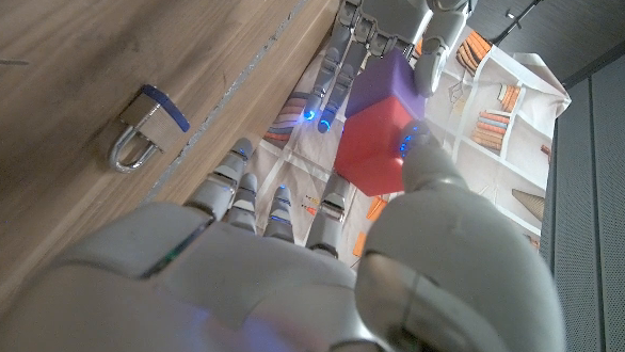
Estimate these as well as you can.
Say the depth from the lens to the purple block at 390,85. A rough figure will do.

15 cm

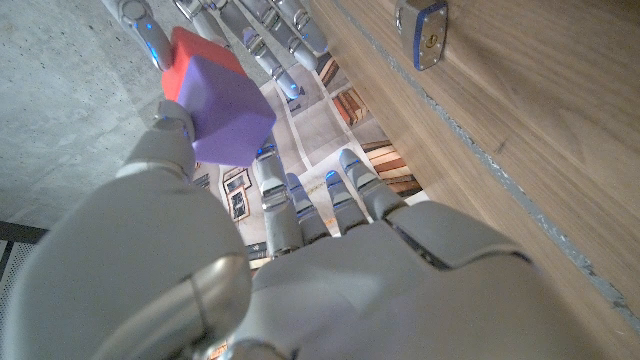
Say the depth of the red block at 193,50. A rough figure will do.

13 cm

